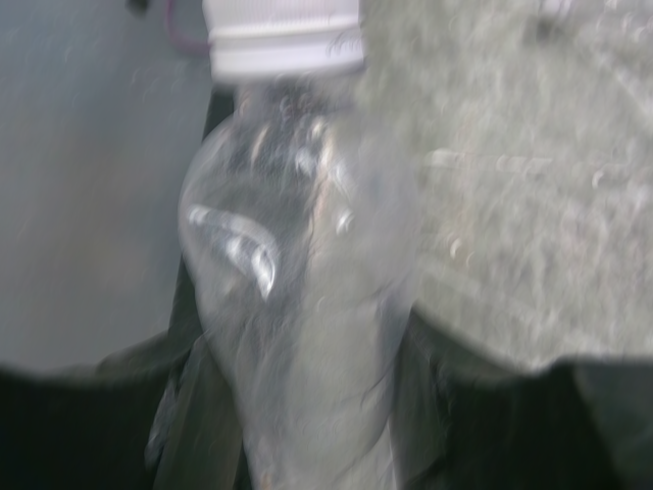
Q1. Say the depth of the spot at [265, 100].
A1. roughly 7.5 cm

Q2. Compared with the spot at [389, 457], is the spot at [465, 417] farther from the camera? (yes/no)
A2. no

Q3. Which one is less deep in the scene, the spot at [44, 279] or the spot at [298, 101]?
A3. the spot at [298, 101]

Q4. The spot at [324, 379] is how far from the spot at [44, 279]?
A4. roughly 42.2 cm

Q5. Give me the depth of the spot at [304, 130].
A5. roughly 7.6 cm

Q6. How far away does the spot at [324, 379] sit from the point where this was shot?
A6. roughly 8.2 cm

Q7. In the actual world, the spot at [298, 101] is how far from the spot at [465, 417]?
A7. roughly 5.9 cm

